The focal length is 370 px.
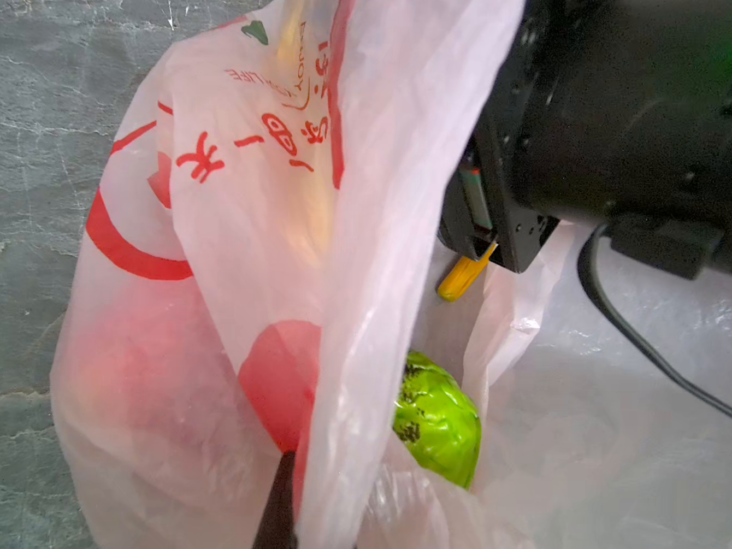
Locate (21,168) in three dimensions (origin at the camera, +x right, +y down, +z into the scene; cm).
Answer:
(-15.7, -4.5, 14.2)

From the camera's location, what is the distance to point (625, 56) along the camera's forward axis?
0.308 feet

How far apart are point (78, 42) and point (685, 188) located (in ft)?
0.799

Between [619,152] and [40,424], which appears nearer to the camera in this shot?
[619,152]

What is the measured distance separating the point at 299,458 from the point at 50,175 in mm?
168

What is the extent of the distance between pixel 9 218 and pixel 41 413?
81 mm

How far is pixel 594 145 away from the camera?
10.0 centimetres

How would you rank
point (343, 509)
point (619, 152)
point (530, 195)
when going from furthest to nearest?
point (530, 195) > point (619, 152) > point (343, 509)

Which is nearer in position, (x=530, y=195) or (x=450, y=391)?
(x=530, y=195)

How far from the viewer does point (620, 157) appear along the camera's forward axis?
9.8 centimetres

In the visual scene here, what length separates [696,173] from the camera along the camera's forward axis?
9.1 centimetres

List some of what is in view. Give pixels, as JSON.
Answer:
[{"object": "red apple", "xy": [150, 388]}, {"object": "green netted ball", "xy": [437, 428]}]

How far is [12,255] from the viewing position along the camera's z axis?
0.135m

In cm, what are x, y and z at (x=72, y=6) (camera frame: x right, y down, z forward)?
(-15.2, -13.0, 16.4)

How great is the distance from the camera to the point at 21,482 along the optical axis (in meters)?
0.124

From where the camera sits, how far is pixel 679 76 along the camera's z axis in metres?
0.089

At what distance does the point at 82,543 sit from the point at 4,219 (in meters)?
0.131

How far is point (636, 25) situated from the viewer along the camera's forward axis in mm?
94
